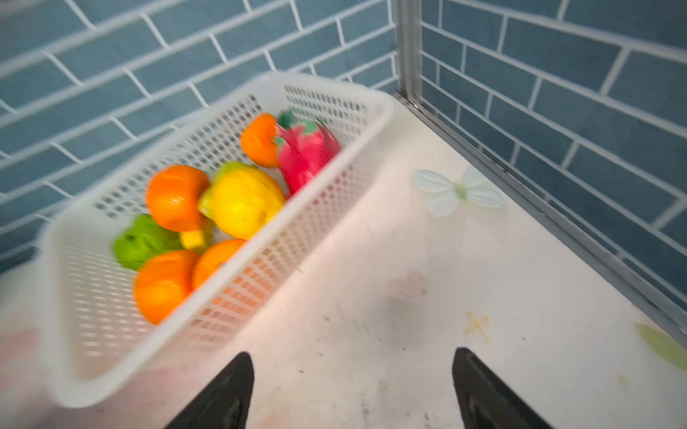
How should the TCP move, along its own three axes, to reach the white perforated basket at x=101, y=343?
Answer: The TCP reaches the white perforated basket at x=101, y=343 after a tool-frame translation of 19.6 cm to the left, 7.9 cm down and 6.7 cm forward.
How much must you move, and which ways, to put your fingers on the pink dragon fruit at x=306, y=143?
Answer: The hand-frame displacement from the fingertips to the pink dragon fruit at x=306, y=143 is 4.8 cm to the left, 3.7 cm up and 22.6 cm forward.
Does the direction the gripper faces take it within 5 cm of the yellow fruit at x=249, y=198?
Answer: no
